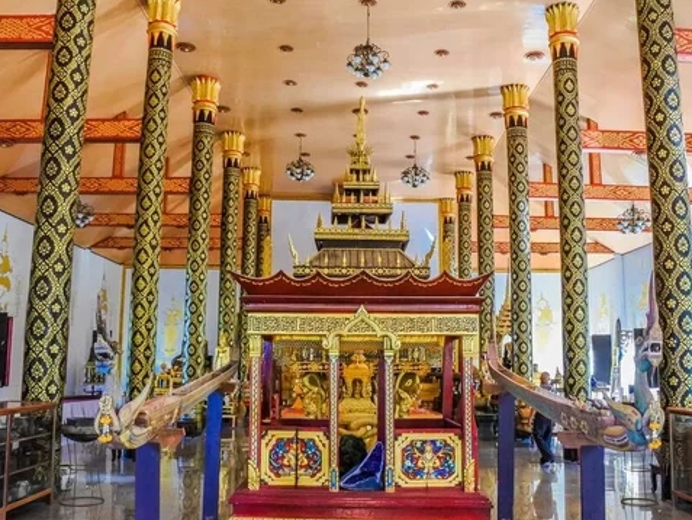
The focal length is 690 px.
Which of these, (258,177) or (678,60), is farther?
(258,177)

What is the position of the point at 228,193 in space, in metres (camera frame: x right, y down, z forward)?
(-2.59, -1.46, 15.38)

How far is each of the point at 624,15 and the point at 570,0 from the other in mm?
874

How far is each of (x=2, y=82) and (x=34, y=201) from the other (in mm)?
5137

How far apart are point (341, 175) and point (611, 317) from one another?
10.4m

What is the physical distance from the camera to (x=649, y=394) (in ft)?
9.07

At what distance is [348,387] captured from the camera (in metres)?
6.30

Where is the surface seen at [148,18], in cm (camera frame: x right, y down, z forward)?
(-275, -337, 977)

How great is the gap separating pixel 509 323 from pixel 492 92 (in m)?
4.45

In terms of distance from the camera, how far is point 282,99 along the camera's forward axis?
45.0 ft

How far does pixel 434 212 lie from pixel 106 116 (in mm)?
10703

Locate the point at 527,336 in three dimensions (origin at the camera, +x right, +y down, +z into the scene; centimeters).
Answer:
(324, 136, 1233)

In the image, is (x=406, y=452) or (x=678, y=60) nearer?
(x=406, y=452)

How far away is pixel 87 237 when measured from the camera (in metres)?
19.9

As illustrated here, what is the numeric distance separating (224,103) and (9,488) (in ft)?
31.7

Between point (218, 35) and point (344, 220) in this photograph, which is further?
point (218, 35)

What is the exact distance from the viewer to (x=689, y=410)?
623 centimetres

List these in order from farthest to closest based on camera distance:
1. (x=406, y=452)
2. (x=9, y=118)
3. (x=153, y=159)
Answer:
(x=9, y=118)
(x=153, y=159)
(x=406, y=452)

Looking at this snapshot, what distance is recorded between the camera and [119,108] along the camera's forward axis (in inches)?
519

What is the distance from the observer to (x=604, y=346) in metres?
22.3

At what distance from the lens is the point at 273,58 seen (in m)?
11.9

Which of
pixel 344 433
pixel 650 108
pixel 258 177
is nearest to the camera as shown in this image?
pixel 344 433

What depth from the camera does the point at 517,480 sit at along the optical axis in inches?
306
